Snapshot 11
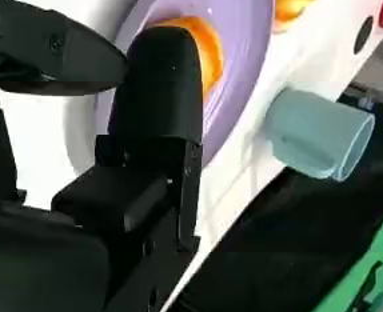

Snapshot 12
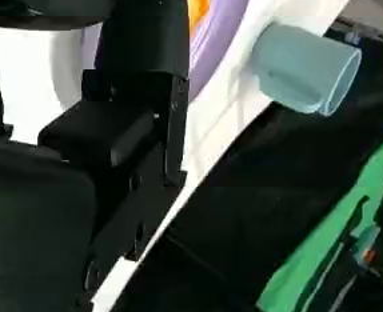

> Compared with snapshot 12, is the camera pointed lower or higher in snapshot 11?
Higher
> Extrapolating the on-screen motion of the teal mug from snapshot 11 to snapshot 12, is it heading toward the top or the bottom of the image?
The top
